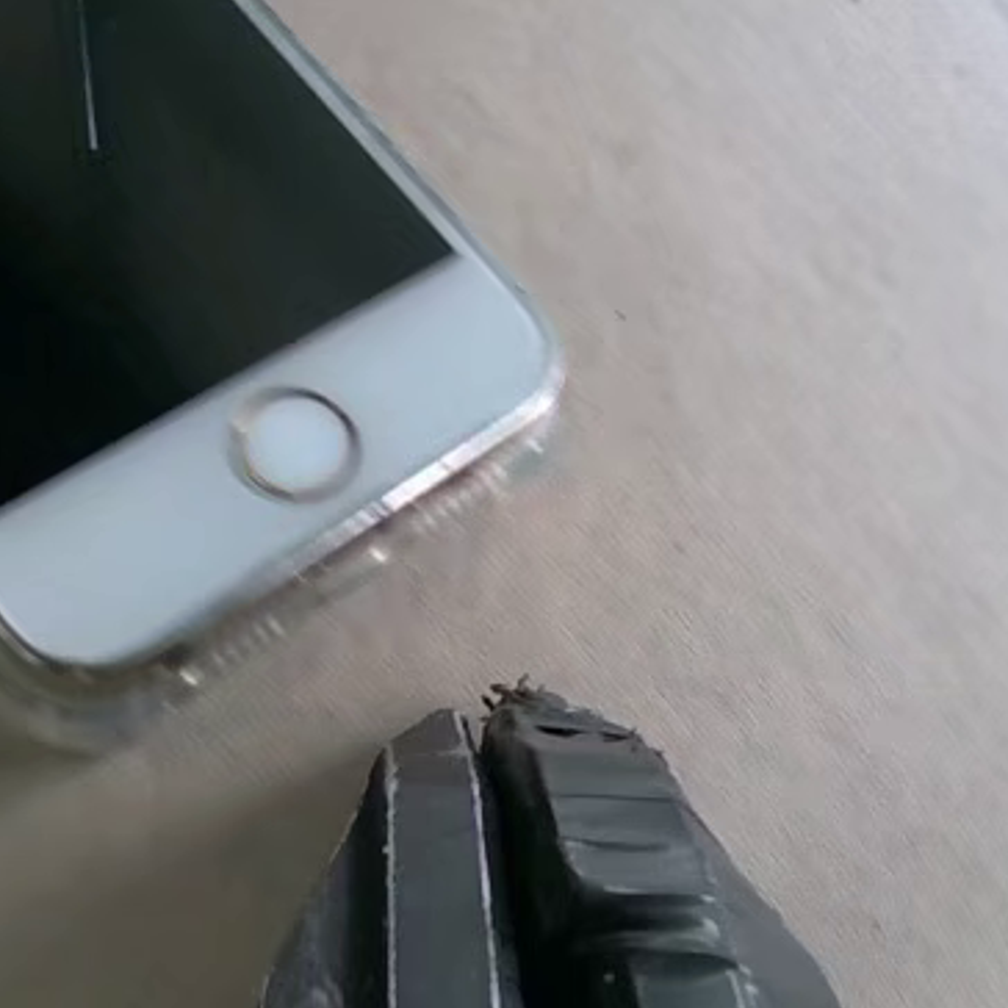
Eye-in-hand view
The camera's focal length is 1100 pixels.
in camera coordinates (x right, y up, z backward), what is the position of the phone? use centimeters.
[-2.2, 1.9, -9.2]

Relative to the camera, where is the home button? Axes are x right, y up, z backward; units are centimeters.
[-0.7, 1.9, -9.5]

